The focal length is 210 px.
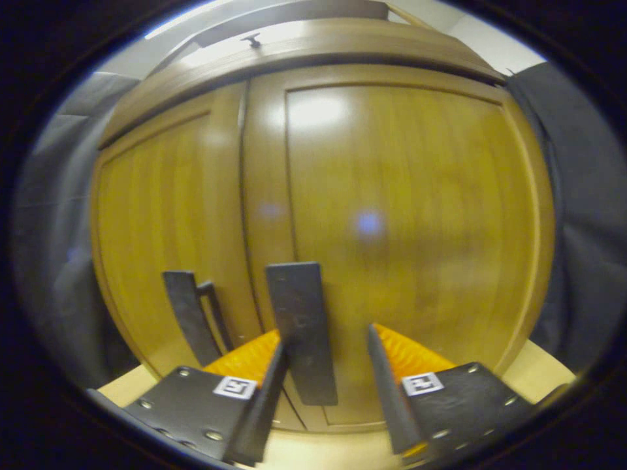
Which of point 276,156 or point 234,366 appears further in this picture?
point 276,156

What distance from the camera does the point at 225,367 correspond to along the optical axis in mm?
82

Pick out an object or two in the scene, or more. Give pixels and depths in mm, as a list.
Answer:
- flat black vertical handle (301,329): 117 mm

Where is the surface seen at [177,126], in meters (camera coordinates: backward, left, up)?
(-0.148, 0.137, 0.122)

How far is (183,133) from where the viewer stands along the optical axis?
14.8 centimetres

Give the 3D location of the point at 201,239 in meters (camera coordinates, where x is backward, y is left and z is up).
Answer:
(-0.151, 0.090, -0.003)

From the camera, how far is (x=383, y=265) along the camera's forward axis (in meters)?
0.138

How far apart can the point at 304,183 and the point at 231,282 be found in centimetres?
9.9

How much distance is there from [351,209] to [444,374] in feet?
0.403

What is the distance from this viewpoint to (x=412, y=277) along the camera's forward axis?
135 millimetres

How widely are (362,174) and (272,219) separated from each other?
71 mm

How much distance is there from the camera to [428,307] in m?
0.135

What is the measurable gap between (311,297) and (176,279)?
0.304 ft

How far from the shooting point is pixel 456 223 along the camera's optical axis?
13.1 centimetres

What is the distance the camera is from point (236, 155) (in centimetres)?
14.2

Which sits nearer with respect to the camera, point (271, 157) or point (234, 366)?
point (234, 366)

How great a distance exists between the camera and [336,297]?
143mm
